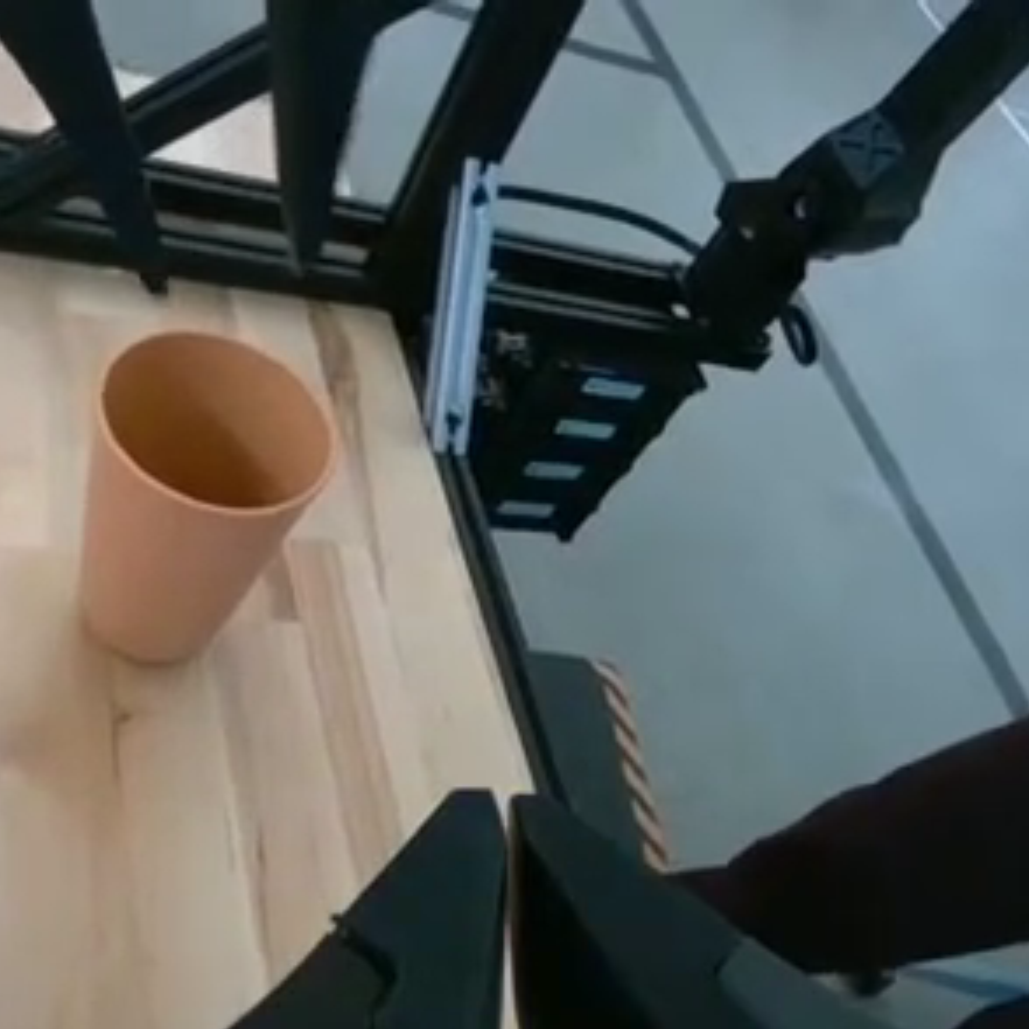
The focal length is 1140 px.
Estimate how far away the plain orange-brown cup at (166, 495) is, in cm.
45.7
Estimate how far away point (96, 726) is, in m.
0.454
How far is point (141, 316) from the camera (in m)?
0.593
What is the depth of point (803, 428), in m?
2.415
